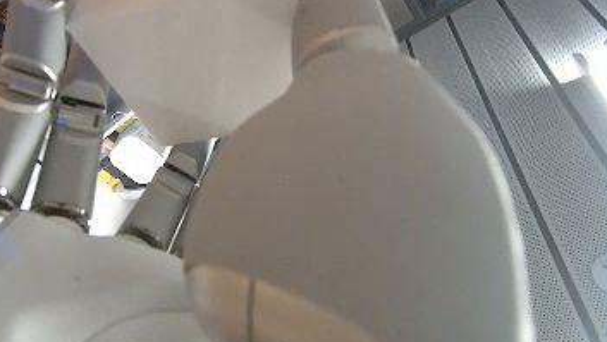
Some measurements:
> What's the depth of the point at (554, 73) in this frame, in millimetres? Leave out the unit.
1659
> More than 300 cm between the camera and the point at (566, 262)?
No.
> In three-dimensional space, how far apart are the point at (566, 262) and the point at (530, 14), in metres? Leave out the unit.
1.023
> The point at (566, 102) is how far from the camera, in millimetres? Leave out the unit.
1581
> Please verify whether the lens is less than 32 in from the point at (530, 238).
No.
